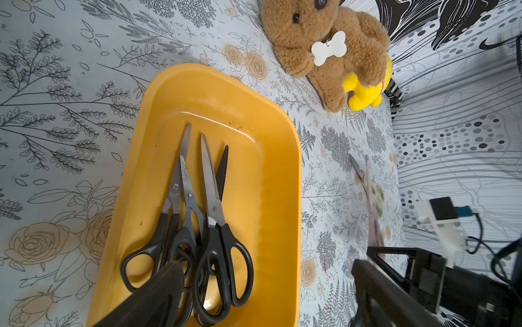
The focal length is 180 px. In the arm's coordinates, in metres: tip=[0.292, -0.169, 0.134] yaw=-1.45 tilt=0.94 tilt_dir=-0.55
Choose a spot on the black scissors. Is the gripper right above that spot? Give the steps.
Black scissors: at (220, 241)
Spot straight below the gripper: (193, 242)
Gap right in the image ≈ 0.026 m
Gap up in the image ≈ -0.001 m
Image right, in the arm's axes = (cos(yaw), sin(yaw)) = (cos(-1.45), sin(-1.45)) = (0.121, -0.993)
Image up, in the arm's axes = (-sin(yaw), cos(yaw)) = (0.993, 0.121)
Move = gap right × image right + gap up × image up = 0.026 × (0.121, -0.993) + (-0.001) × (0.993, 0.121) = (0.002, -0.026) m
New position = tip + move = (0.292, -0.169) + (0.002, -0.026) = (0.294, -0.195) m
Distance to move = √(0.002² + (-0.026)²) = 0.026 m
Lined up (within 0.02 m)? 0.026 ≥ 0.02, so no
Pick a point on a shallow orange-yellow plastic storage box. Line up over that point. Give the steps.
Shallow orange-yellow plastic storage box: at (191, 93)
Spot straight below the gripper: (193, 242)
Gap right in the image ≈ -0.016 m
Gap up in the image ≈ 0.133 m
Image right, in the arm's axes = (cos(yaw), sin(yaw)) = (cos(-1.45), sin(-1.45)) = (0.121, -0.993)
Image up, in the arm's axes = (-sin(yaw), cos(yaw)) = (0.993, 0.121)
Move = gap right × image right + gap up × image up = -0.016 × (0.121, -0.993) + 0.133 × (0.993, 0.121) = (0.130, 0.032) m
New position = tip + move = (0.292, -0.169) + (0.130, 0.032) = (0.422, -0.137) m
Distance to move = √(0.130² + 0.032²) = 0.134 m
Lined up already (within 0.02 m)? 0.134 ≥ 0.02, so no
